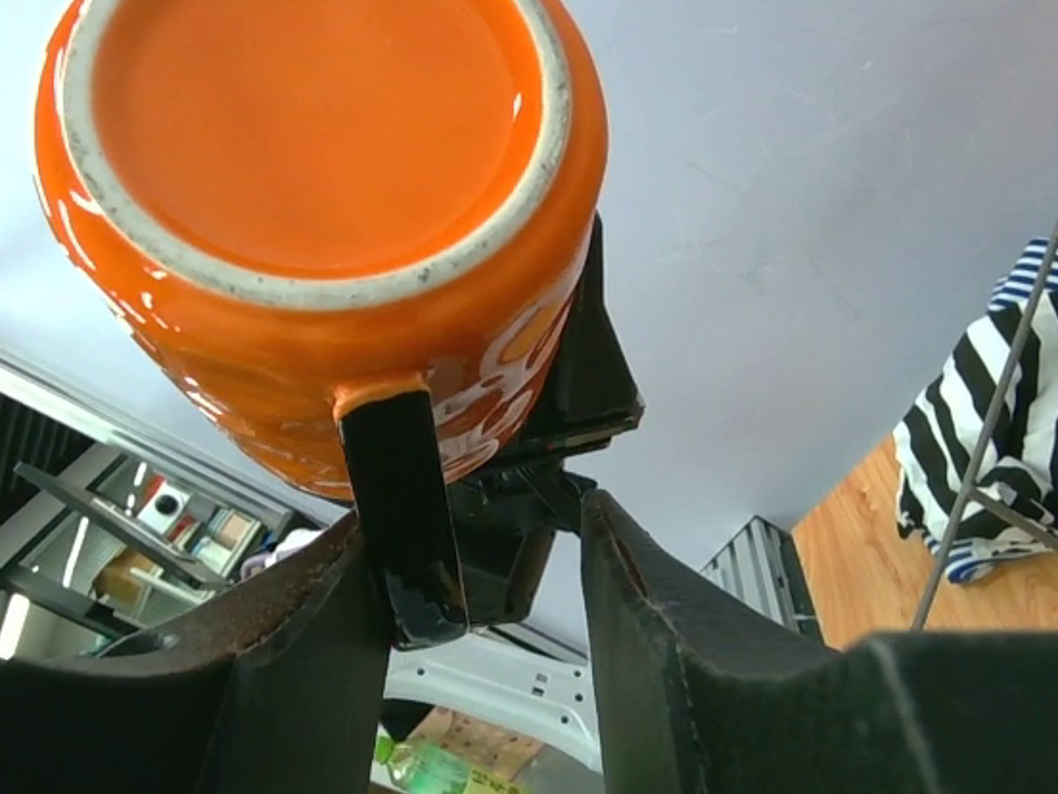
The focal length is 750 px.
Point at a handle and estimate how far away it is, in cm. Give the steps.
Position in the image: (386, 424)
Opposite edges: (358, 523), (447, 507)
Size in pixels = √((447 − 358)² + (523 − 507)²) = 90 px
Actual size ≈ 1.3 cm
Distance from the camera = focal length × actual size ÷ size in pixels = 750 × 1.3 ÷ 90 = 10.8 cm
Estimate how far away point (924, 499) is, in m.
0.519
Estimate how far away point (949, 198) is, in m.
0.626
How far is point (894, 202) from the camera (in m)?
0.633
